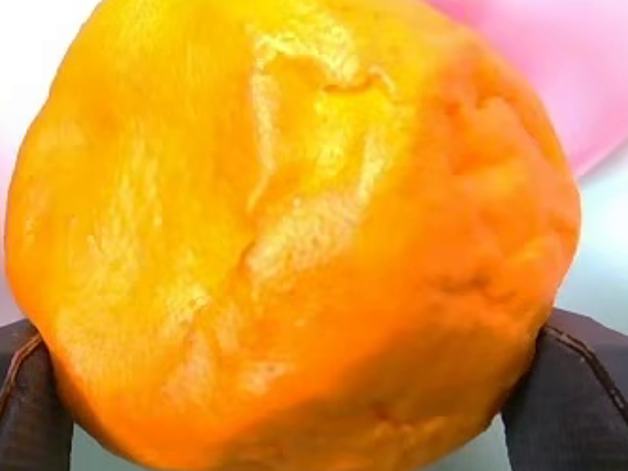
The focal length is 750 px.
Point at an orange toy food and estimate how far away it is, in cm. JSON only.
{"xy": [291, 236], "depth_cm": 6.9}
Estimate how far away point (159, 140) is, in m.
0.08
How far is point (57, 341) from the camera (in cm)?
8.5
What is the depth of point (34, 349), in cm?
8.7
